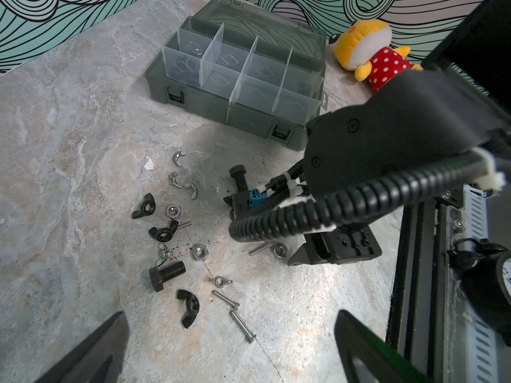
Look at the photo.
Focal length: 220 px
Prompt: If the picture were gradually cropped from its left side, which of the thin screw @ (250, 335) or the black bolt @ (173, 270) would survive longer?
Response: the thin screw

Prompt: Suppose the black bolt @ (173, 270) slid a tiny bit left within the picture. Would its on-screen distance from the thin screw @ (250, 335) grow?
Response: yes

